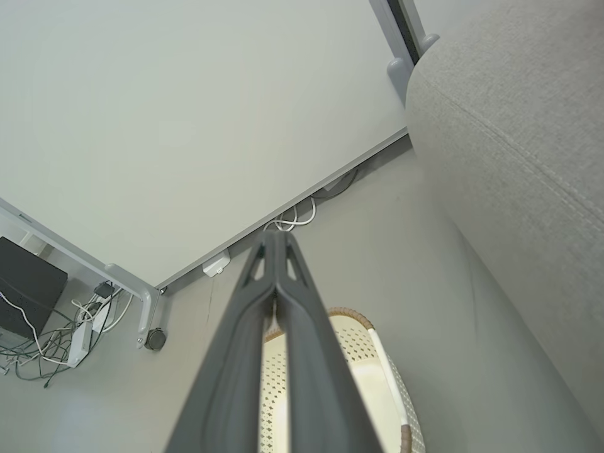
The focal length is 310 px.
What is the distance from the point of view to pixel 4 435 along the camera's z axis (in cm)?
110.1

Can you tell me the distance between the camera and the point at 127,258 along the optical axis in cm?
89.2

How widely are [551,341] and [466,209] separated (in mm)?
145

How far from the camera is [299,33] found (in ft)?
1.96

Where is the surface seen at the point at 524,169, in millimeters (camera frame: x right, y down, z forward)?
(163, -42, 235)

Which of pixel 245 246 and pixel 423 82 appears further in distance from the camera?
pixel 245 246

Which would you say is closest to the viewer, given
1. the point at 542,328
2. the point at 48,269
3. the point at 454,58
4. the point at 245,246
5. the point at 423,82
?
the point at 542,328

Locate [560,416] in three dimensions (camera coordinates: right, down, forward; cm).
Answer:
(31.5, 23.1, 38.0)

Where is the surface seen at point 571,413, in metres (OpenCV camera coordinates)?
(0.326, 0.225, 0.376)

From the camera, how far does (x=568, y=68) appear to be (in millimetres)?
232

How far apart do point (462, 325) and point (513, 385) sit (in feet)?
0.34

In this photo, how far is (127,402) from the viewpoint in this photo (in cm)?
83.2

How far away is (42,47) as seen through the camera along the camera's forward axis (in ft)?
1.73

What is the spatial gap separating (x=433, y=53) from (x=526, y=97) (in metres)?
0.19

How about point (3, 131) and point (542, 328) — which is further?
point (3, 131)

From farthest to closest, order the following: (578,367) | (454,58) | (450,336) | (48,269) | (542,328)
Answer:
1. (48,269)
2. (450,336)
3. (454,58)
4. (542,328)
5. (578,367)

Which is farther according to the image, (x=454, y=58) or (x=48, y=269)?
(x=48, y=269)

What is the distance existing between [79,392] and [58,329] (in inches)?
23.49

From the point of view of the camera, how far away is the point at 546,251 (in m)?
0.22

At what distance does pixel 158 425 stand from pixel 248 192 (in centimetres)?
62.1

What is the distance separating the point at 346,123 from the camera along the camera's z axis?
73.6 centimetres

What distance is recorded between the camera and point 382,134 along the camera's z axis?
0.77 m

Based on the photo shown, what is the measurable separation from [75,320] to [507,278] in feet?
5.50
